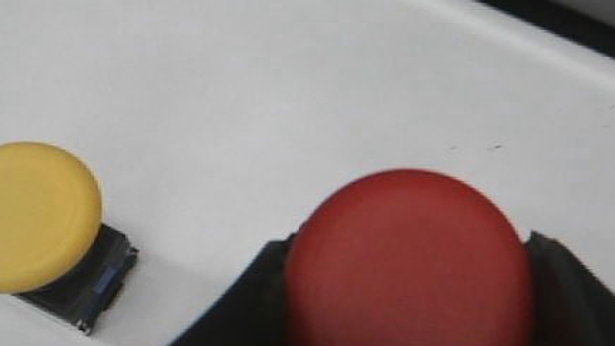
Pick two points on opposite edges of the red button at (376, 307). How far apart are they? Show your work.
Physical size ≈ 3.7 cm
Opposite edges: (290, 312), (533, 298)
Size in the image = √((533 - 290)² + (312 - 298)²) = 243 px
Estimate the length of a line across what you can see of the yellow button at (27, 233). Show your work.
Physical size ≈ 3.7 cm
Opposite edges: (27, 143), (27, 291)
Size in the image = 291 - 143 = 148 px
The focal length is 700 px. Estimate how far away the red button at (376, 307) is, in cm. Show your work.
Distance from the camera = focal length · physical size / size in the image = 700 · 3.7 / 243 = 10.7 cm
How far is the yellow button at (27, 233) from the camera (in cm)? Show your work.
Distance from the camera = focal length · physical size / size in the image = 700 · 3.7 / 148 = 17.5 cm
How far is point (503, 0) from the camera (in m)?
0.327
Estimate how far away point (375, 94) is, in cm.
29.3
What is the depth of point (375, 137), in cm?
28.6
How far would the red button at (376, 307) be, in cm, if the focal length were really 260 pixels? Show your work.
Distance from the camera = focal length · physical size / size in the image = 260 · 3.7 / 243 = 4.0 cm
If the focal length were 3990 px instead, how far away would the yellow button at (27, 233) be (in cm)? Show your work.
Distance from the camera = focal length · physical size / size in the image = 3990 · 3.7 / 148 = 99.8 cm
